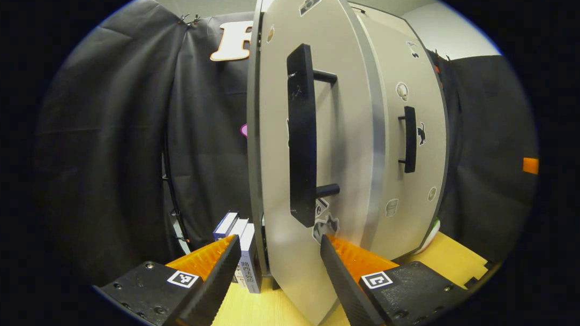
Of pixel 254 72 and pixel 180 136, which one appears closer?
pixel 254 72

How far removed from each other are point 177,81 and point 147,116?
236 mm

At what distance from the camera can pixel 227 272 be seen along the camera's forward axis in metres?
0.086

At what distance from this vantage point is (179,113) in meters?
0.562

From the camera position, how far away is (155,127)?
467 millimetres

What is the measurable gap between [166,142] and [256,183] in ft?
1.655

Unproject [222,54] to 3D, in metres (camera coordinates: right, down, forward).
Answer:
(-0.281, -0.525, 0.549)

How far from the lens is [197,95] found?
59.1 centimetres

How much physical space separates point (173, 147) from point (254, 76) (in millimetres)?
500

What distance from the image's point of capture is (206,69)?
574 millimetres

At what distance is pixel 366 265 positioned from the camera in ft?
0.266

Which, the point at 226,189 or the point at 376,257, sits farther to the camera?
the point at 226,189

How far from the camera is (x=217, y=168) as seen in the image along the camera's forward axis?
0.659m

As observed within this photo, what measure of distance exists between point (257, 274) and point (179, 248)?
0.498 meters

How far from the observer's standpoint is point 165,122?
0.524 meters

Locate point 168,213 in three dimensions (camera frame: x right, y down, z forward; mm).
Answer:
(-516, 248, 566)

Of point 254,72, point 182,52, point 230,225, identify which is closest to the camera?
point 254,72

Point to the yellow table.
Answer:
(257,321)
